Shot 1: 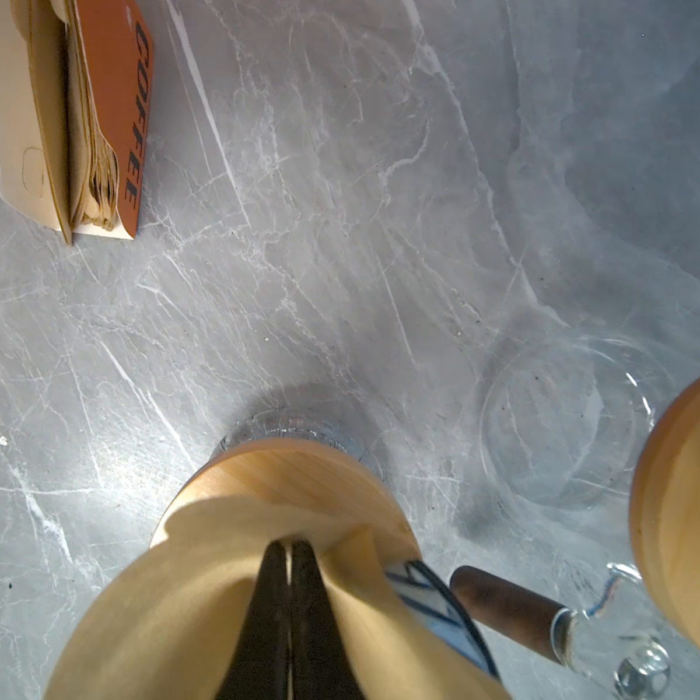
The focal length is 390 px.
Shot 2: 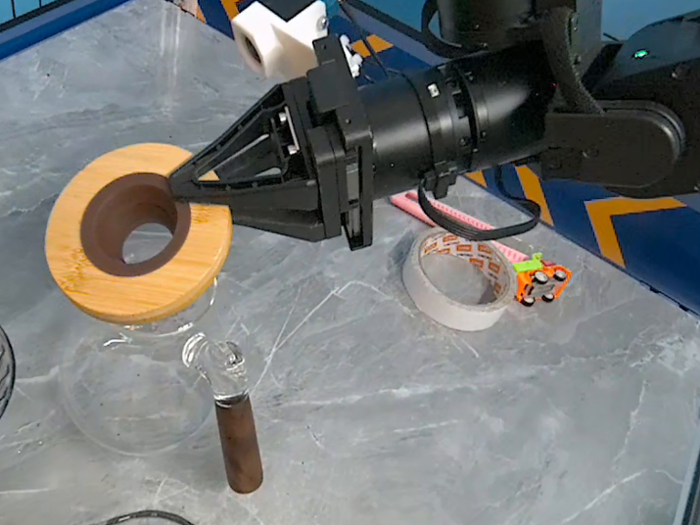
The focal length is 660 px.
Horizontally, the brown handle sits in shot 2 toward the left.
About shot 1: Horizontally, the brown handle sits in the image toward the right.
